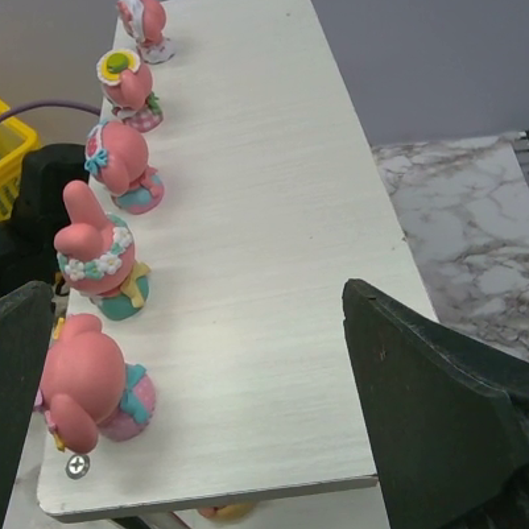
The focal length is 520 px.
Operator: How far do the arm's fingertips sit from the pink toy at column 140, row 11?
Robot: Something like 14.0in.
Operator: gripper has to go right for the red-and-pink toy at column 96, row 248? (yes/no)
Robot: no
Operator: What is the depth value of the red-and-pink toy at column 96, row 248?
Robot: That's 10.1in.
